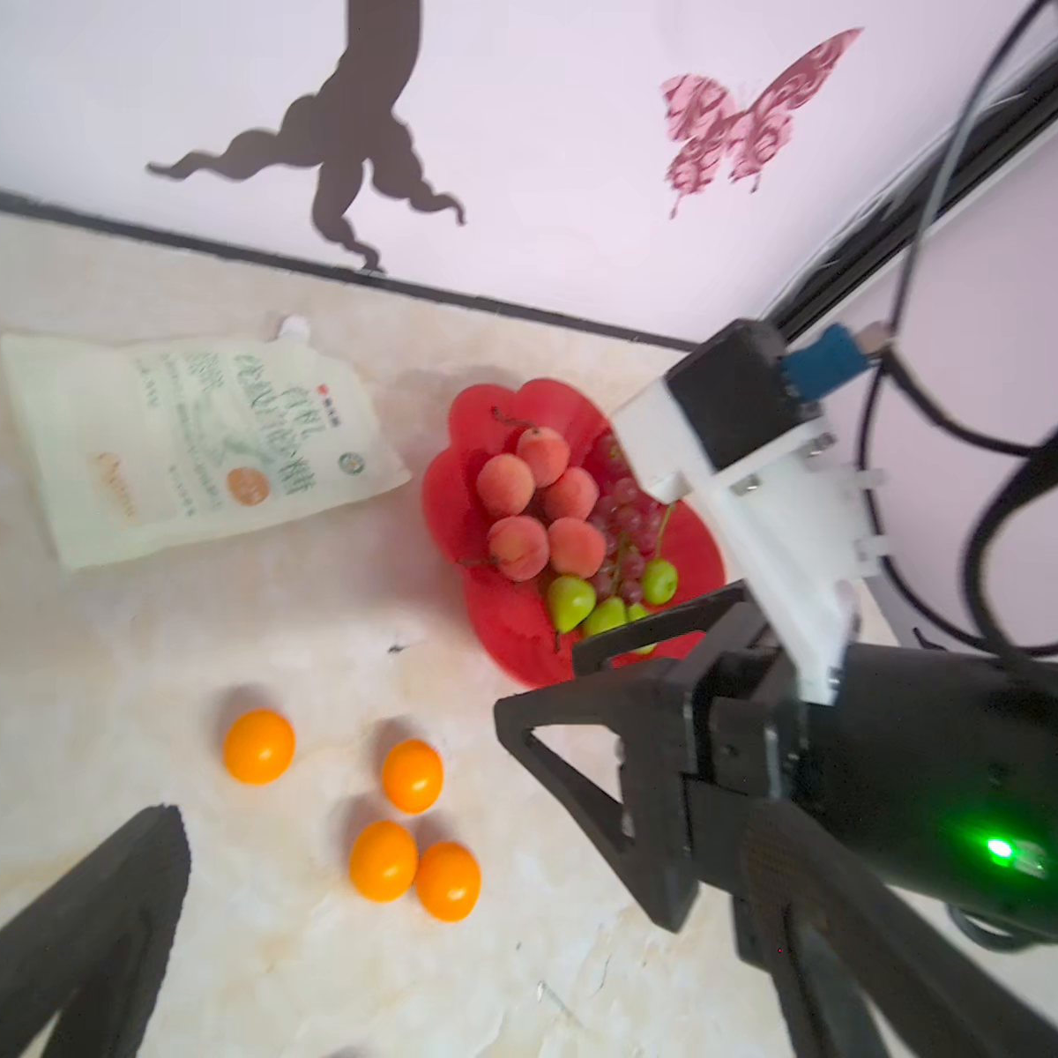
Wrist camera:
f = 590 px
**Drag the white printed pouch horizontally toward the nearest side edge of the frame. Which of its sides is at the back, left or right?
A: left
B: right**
B

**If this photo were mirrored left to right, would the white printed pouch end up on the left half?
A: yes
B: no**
B

